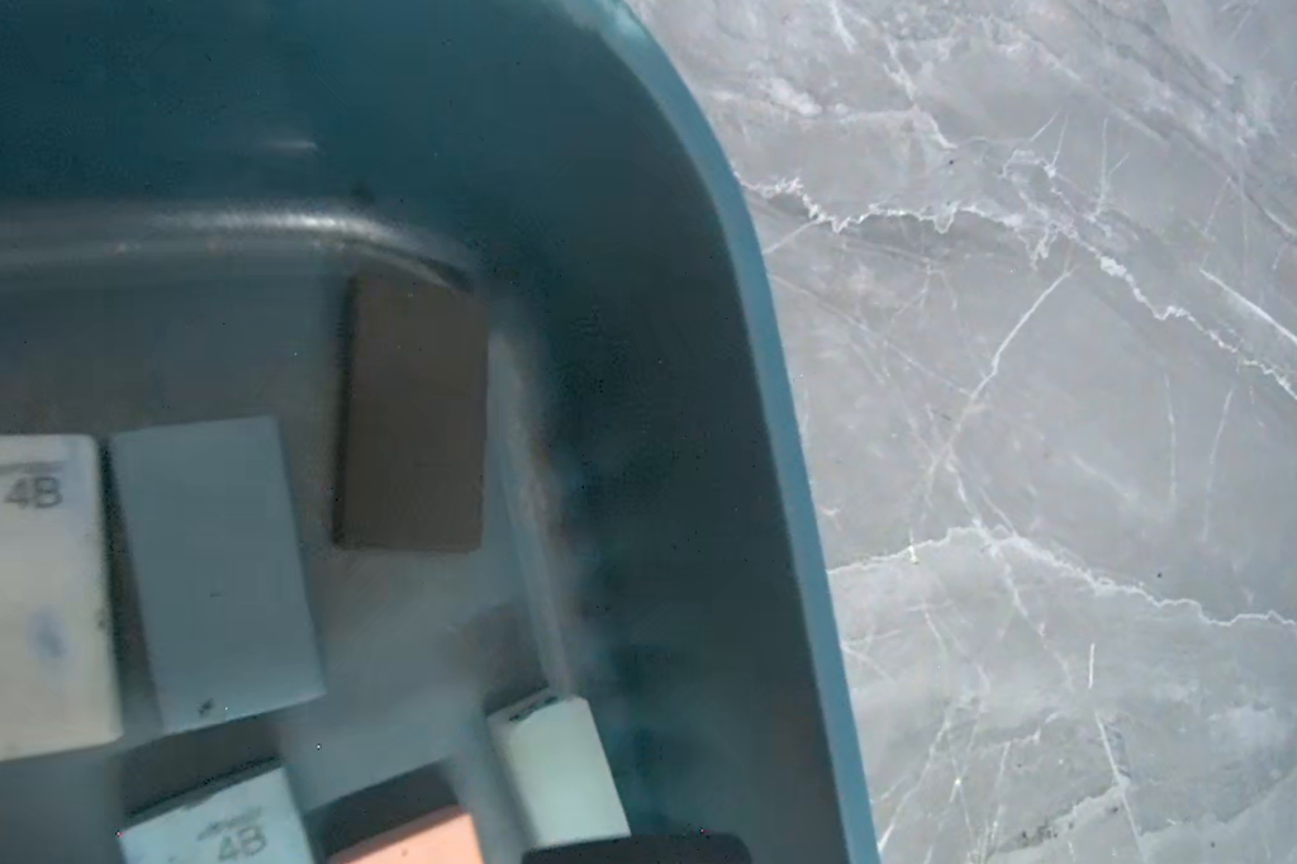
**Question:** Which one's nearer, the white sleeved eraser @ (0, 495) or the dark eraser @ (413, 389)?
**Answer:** white sleeved eraser

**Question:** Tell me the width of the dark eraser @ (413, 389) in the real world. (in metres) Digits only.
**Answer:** 0.024

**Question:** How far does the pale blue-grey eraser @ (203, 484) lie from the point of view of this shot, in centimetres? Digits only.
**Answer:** 13.5

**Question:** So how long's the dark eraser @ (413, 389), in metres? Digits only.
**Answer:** 0.045

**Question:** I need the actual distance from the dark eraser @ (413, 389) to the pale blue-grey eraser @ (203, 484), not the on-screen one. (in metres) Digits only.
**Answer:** 0.037

